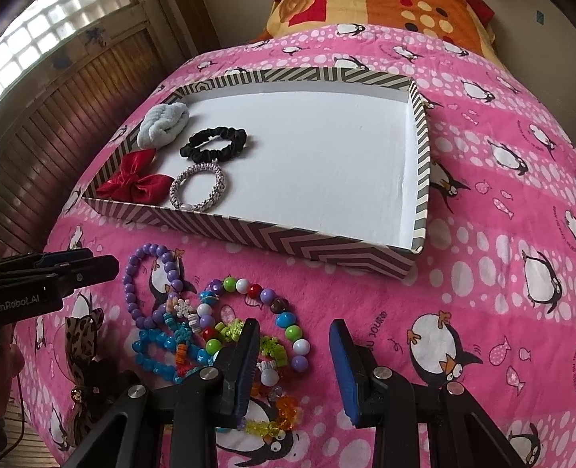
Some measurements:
As the crow flies, the pink blanket @ (486,204) to the point at (484,353) is 12.0 centimeters.
In this image, the depth of the point at (146,367) is roughly 12.8 centimeters.
The additional distance from the camera to the pink blanket @ (486,204), beyond the point at (210,343), is 3.3 centimeters.
Between the point at (424,122) and the striped tray @ (288,244), the distance is 14.5 centimeters.
Measured point to point, the point at (387,164) and the point at (146,367) are 23.8 centimeters apart.
The camera depth at the striped tray @ (288,244) is 14.2 centimeters.
